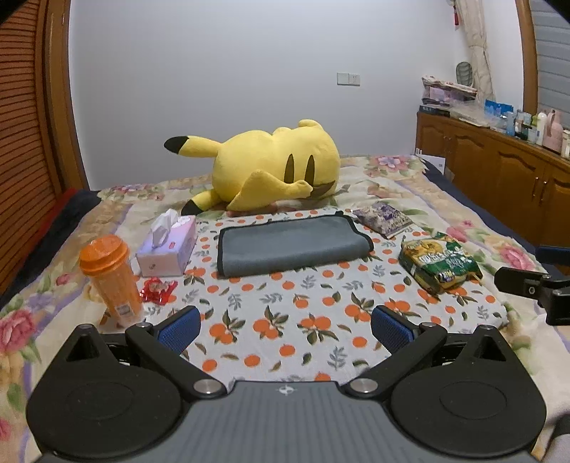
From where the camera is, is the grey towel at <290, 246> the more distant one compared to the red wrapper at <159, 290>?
Yes.

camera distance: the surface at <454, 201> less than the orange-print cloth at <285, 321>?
No.

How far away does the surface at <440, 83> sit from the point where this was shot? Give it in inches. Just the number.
55.2

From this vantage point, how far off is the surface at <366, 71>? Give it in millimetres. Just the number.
1534

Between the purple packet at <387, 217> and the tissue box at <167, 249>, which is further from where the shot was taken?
purple packet

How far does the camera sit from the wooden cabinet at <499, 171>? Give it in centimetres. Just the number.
107.8

